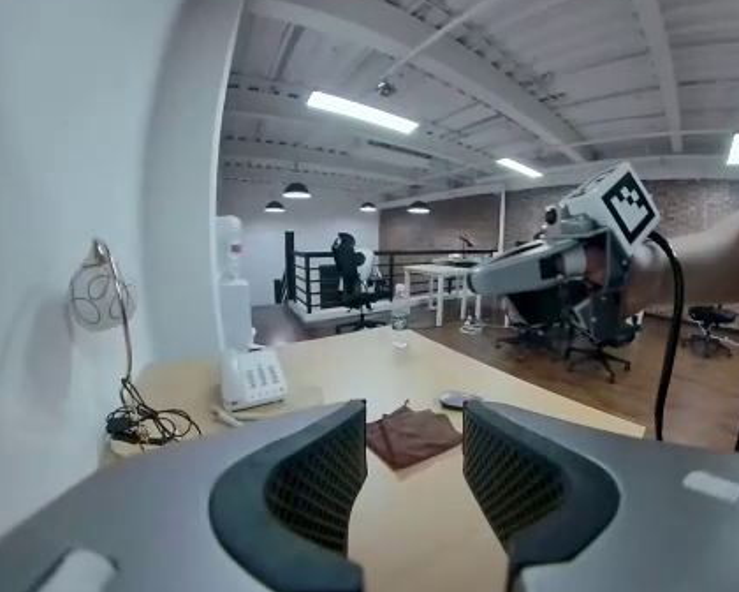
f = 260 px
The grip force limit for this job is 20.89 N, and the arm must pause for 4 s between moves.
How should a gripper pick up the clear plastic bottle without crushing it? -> Grip it gently around the middle with just enough force to hold it, and keep it upright.
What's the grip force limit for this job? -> The grip force limit is 20.89 N.
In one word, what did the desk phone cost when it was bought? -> Unknown
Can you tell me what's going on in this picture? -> A gripper with dark ridged fingers faces a light wooden desk with a brown cloth, a phone, a bottle and a lamp, while a hand holds another gripper-like device on the right in an open office with a brick wall.
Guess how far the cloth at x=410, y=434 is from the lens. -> 0.51 m
